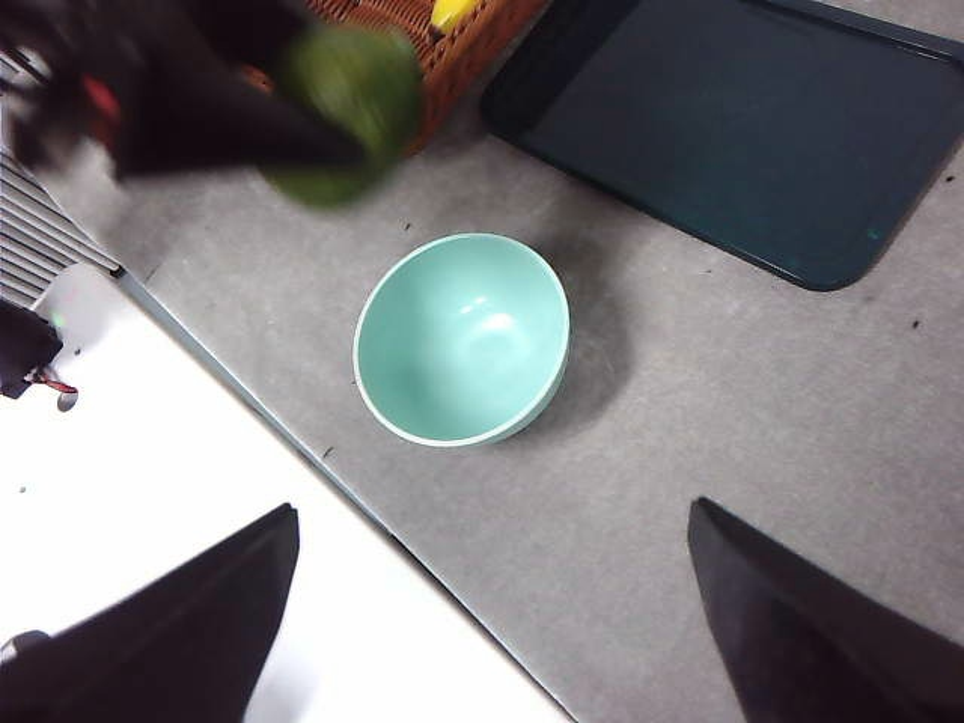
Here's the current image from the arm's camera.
<question>Tell me how much farther the gripper must advance to line up with the bowl at <461, 341>. Report lengths in centimeters. Just the number.</question>
<answer>27.8</answer>
<question>From the fingertips, how far forward (along the gripper axis) is the avocado at <342, 107>? Report lengths in centimeters. Just the number.</question>
<answer>15.0</answer>
<question>My fingers vs the bowl at <461, 341>: how far apart, left to right? Report lengths in centimeters.</question>
<answer>left by 2.0</answer>
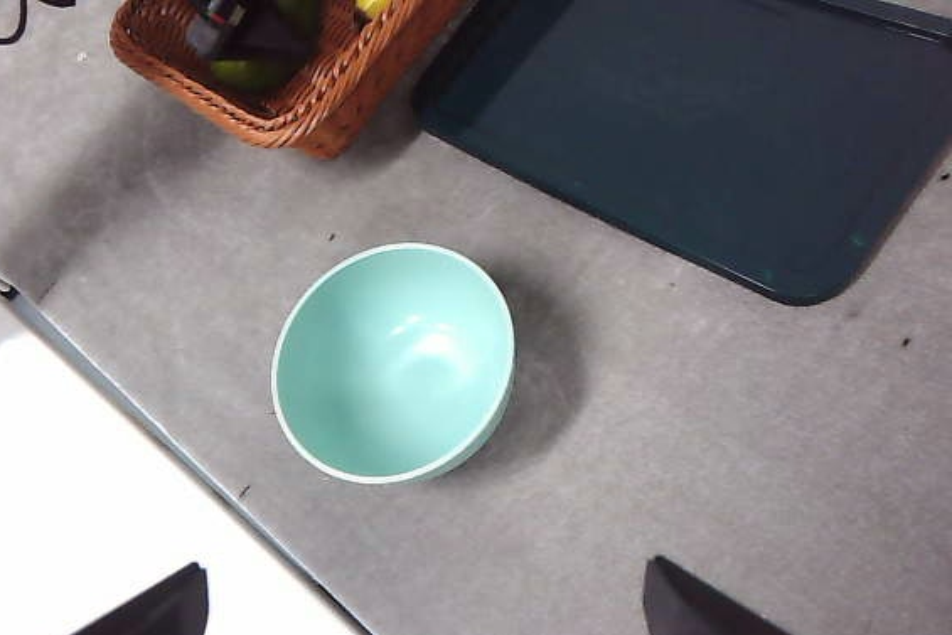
<question>Tell me how much farther the gripper must advance to line up with the teal bowl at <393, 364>. Report lengths in centimeters. Just the number.</question>
<answer>27.9</answer>
<question>My fingers vs the teal bowl: how far apart, left to right? Report lengths in centimeters.</question>
<answer>left by 1.8</answer>
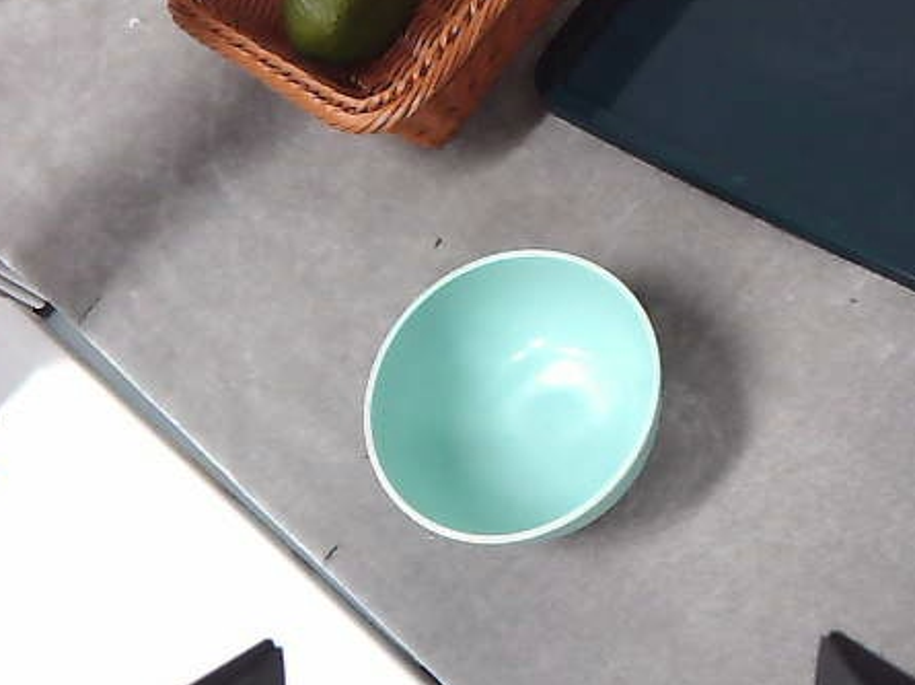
<question>Tell me how much farther the gripper must advance to line up with the bowl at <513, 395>. Report lengths in centimeters. Just the number.</question>
<answer>28.0</answer>
<question>My fingers vs the bowl: how far apart, left to right? Report lengths in centimeters.</question>
<answer>left by 1.7</answer>
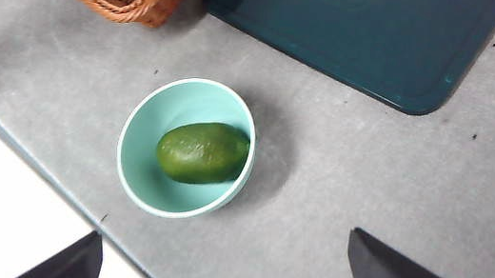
<question>Tell me how much farther the gripper must advance to line up with the avocado. Report lengths in centimeters. Just the number.</question>
<answer>21.6</answer>
<question>My fingers vs the avocado: how far apart, left to right? Report lengths in centimeters.</question>
<answer>left by 1.9</answer>
